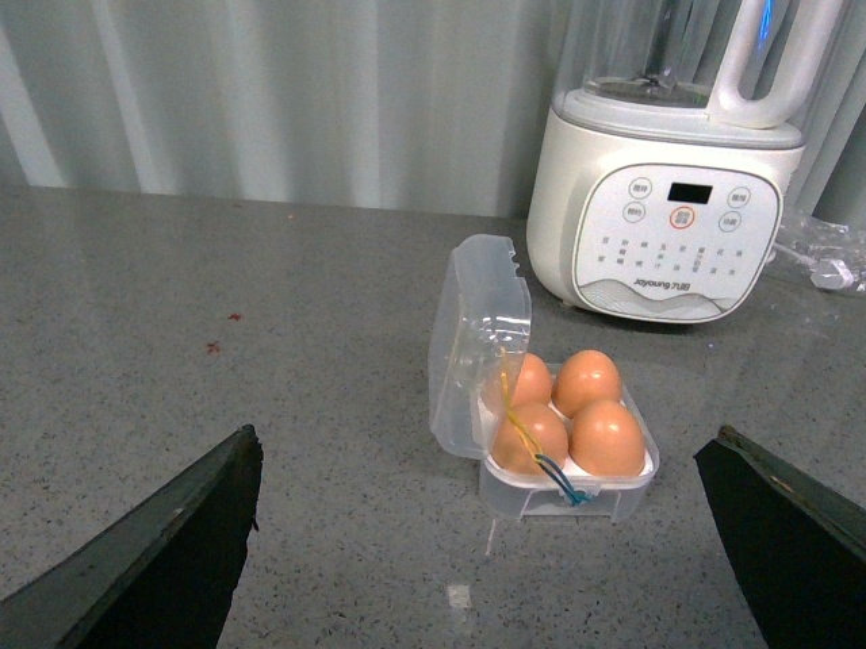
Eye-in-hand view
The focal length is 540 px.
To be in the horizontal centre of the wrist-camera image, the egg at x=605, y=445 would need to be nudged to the left.
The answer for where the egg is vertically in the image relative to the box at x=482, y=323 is down.
